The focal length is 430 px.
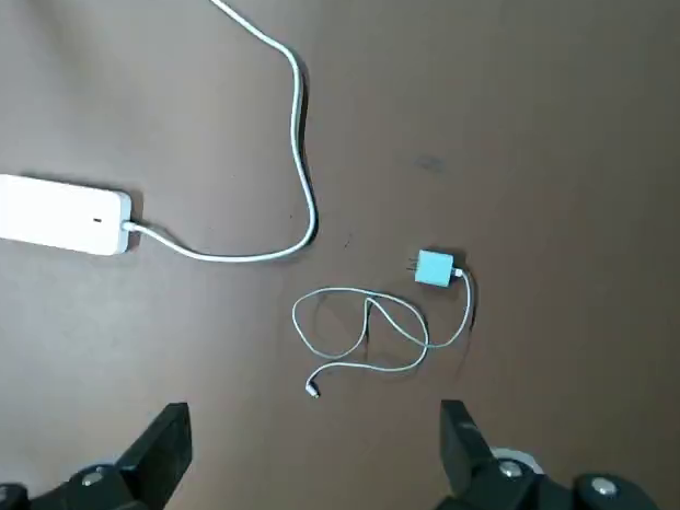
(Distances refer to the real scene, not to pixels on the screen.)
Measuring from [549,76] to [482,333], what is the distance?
0.349 meters

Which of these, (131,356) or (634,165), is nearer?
(634,165)

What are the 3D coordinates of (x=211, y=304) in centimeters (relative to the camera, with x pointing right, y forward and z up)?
(-18.3, 60.5, -7.1)

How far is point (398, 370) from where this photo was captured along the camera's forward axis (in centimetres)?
59.8

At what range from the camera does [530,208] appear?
22.07 inches

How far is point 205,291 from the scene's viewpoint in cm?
60.4

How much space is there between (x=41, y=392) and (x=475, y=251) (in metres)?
0.675

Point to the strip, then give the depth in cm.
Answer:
(60, 215), 57.5 cm

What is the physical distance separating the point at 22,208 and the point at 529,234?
0.690m

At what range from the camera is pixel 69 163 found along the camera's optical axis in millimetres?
595

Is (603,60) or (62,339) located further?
(62,339)

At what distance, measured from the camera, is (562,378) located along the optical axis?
1.914 ft

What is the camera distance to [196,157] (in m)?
0.583

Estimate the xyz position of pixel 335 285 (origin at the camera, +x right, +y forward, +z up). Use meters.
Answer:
(-0.006, 0.591, -0.042)

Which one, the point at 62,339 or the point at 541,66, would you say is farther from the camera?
the point at 62,339

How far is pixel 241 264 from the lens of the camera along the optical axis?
0.596m

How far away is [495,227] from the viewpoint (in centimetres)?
56.7

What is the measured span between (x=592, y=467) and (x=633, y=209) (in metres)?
0.366

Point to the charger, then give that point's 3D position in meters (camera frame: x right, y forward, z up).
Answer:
(435,269), at (0.124, 0.554, -0.019)
